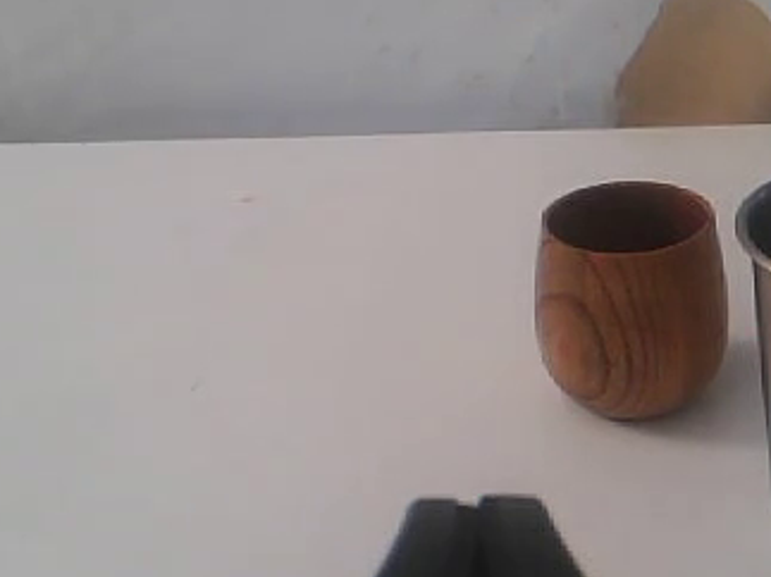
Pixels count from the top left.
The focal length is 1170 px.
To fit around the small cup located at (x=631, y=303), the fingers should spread 6.7 cm.
